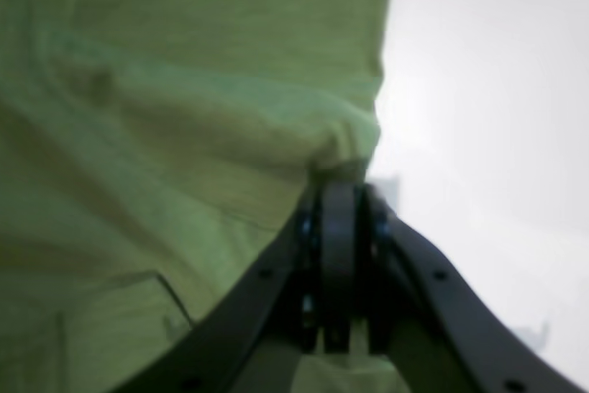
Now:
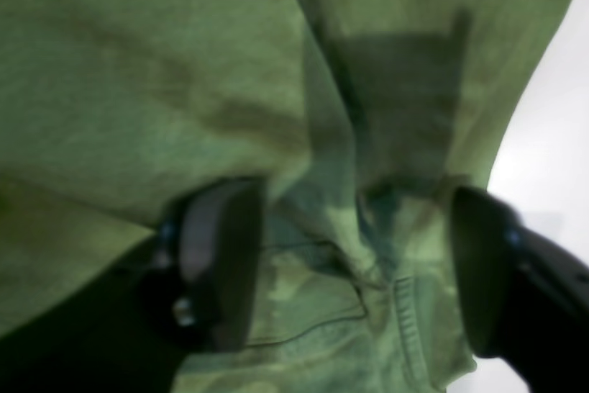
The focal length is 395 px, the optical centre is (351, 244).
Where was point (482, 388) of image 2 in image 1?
out of view
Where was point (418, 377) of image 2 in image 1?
out of view
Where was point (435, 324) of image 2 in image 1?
out of view
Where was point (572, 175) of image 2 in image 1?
out of view
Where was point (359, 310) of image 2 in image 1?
out of view
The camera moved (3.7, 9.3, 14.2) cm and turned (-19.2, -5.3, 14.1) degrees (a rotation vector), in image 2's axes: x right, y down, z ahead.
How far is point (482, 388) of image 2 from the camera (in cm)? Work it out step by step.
Match in image 1: out of view, so can't triangulate
Estimated depth ≈ 18.4 cm
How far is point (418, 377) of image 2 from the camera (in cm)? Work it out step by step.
Match in image 1: out of view, so can't triangulate
Estimated depth ≈ 13.9 cm
